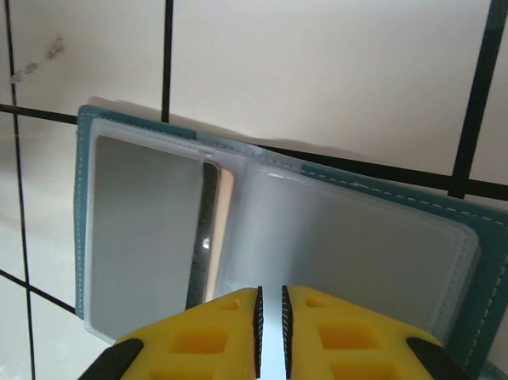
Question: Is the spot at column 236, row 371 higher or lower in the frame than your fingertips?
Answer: lower

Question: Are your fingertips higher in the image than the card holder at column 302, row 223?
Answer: no

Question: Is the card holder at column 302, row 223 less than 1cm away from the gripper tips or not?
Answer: no

